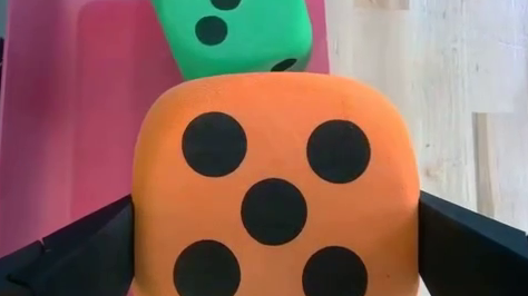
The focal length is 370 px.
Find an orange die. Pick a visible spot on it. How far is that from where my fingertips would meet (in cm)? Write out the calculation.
Where the fingertips would meet: at (281, 213), depth ≈ 10.9 cm
Orange die: at (274, 214), depth ≈ 9.5 cm
Ahead = object depth - fingertip depth = 9.5 - 10.9 = -1.4 cm
Right of the fingertips ≈ -0.3 cm
Down from the fingertips ≈ -0.2 cm
Total distance = √(ahead² + right² + down²) = √((-1.4)² + (-0.3)² + (-0.2)²) = 1.4 cm
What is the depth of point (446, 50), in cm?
27.4
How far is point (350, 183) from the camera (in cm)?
9.7
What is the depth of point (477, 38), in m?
0.28
